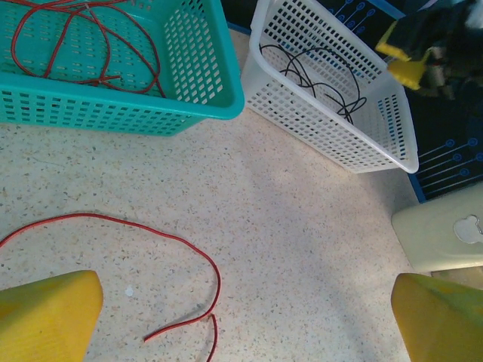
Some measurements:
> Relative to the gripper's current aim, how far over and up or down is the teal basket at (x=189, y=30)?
left by 7.5 cm, up by 7.4 cm
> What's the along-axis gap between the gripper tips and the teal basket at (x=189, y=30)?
35.3 cm
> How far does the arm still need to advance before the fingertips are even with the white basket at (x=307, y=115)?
35.7 cm
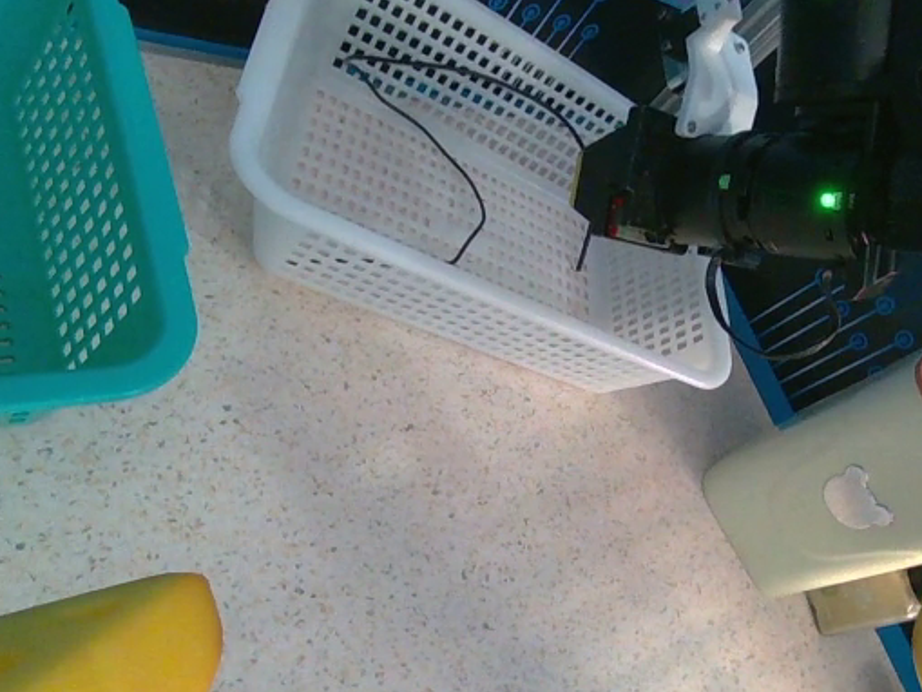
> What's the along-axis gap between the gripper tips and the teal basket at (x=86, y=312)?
22.0 cm
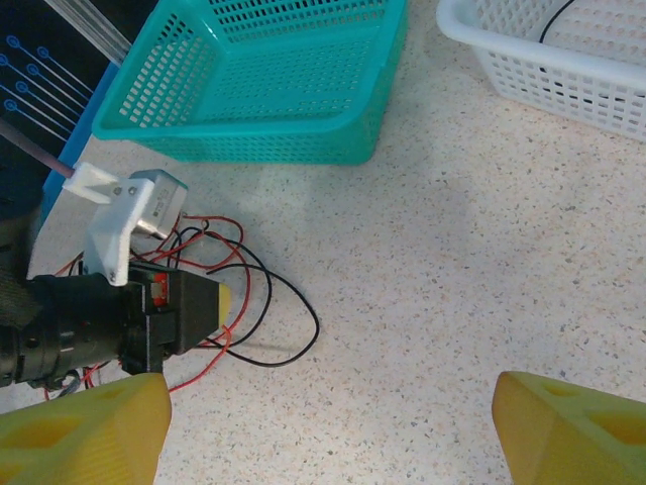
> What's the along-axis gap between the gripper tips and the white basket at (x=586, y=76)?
19.5 cm
